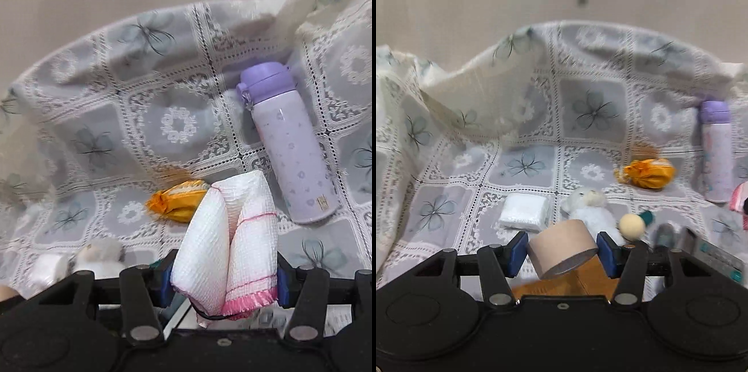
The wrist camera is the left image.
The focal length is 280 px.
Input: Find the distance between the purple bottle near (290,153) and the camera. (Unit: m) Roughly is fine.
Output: 0.29 m
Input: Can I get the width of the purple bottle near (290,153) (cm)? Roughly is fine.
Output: 6 cm
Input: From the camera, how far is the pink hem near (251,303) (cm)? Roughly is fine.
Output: 11 cm
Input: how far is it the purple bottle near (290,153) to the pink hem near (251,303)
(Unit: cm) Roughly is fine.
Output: 21 cm
